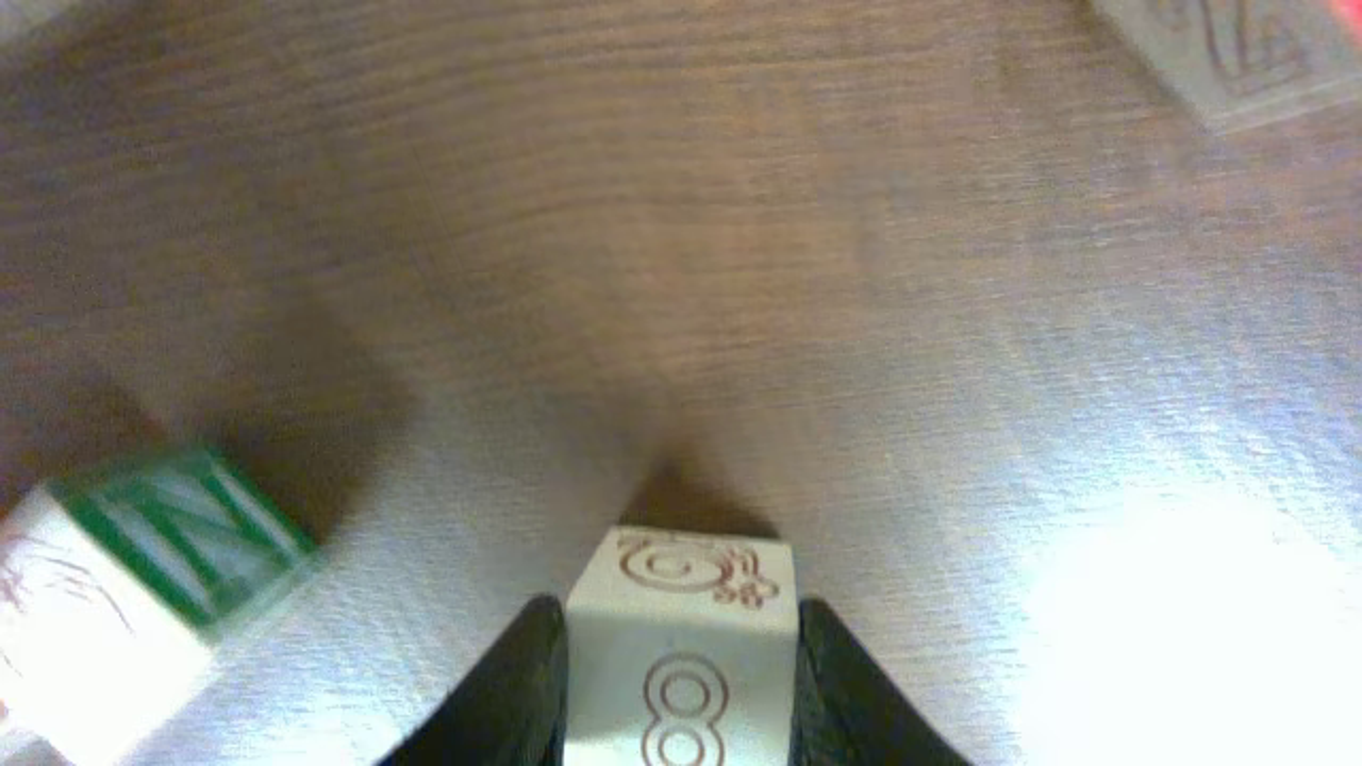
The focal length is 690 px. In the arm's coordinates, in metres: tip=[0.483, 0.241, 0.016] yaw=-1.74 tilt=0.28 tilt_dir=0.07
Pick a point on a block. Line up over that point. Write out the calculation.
Block: pixel (684, 603)
Going straight down, the gripper lands at: (673, 634)
Gap right in the image ≈ 0.002 m
Gap up in the image ≈ 0.008 m
Image right, in the arm's axes = (cos(yaw), sin(yaw)) = (cos(-1.74), sin(-1.74)) = (-0.168, -0.986)
Image up, in the arm's axes = (-sin(yaw), cos(yaw)) = (0.986, -0.168)
Move = gap right * image right + gap up * image up = 0.002 * (-0.168, -0.986) + 0.008 * (0.986, -0.168) = (0.008, -0.003) m
Goal = tip + move = (0.483, 0.241) + (0.008, -0.003) = (0.491, 0.238) m
Length of the move = sqrt(0.008^2 + (-0.003)^2) = 0.009 m
Lined up already (within 0.02 m)? 0.009 < 0.02, so yes
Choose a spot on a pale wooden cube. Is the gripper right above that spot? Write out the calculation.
Pale wooden cube: pixel (1256, 60)
Going straight down, the gripper lands at: (673, 634)
Gap right in the image ≈ 0.082 m
Gap up in the image ≈ 0.080 m
Image right, in the arm's axes = (cos(yaw), sin(yaw)) = (cos(-1.74), sin(-1.74)) = (-0.168, -0.986)
Image up, in the arm's axes = (-sin(yaw), cos(yaw)) = (0.986, -0.168)
Move = gap right * image right + gap up * image up = 0.082 * (-0.168, -0.986) + 0.080 * (0.986, -0.168) = (0.065, -0.094) m
Goal = tip + move = (0.483, 0.241) + (0.065, -0.094) = (0.548, 0.147) m
Length of the move = sqrt(0.065^2 + (-0.094)^2) = 0.114 m
Lined up (within 0.02 m)? 0.114 >= 0.02, so no
